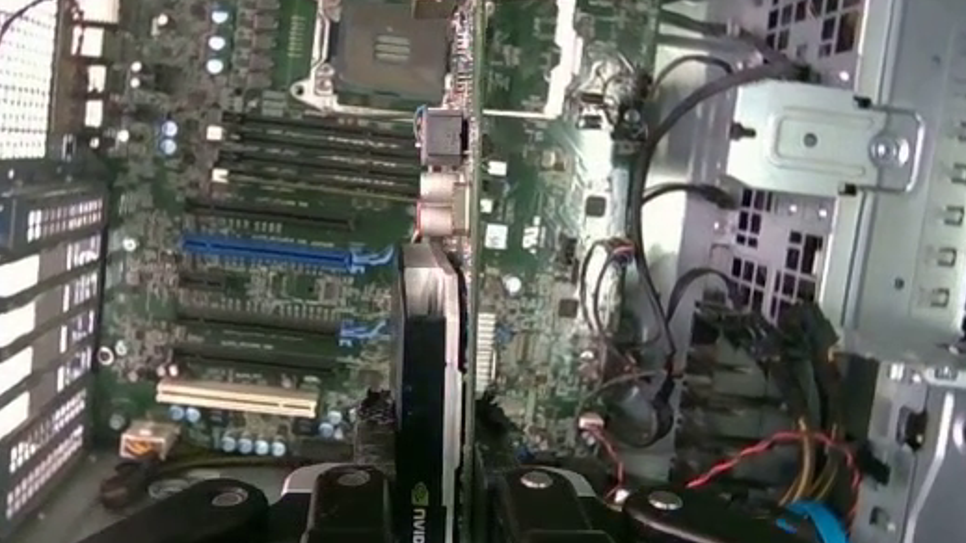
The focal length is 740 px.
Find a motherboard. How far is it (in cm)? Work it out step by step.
Location: (272, 103)
Opposite edges: (91, 146), (626, 176)
Size in pixels = √((626 - 91)² + (176 - 146)²) = 536 px
Real size ≈ 29.0 cm
Depth = focal length × real size / size in pixels = 740 × 29.0 / 536 = 40.0 cm
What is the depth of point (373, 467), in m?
0.111
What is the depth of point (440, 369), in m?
0.134
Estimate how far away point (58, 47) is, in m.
0.355
